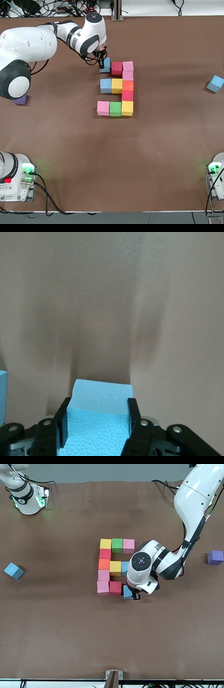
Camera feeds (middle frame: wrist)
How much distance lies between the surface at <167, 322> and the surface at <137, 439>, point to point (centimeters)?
12.6

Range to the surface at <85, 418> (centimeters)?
14.1

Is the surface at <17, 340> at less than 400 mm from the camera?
Yes.

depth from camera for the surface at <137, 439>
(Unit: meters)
0.093

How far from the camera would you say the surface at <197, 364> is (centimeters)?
19.4

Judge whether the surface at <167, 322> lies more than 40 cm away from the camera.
No.

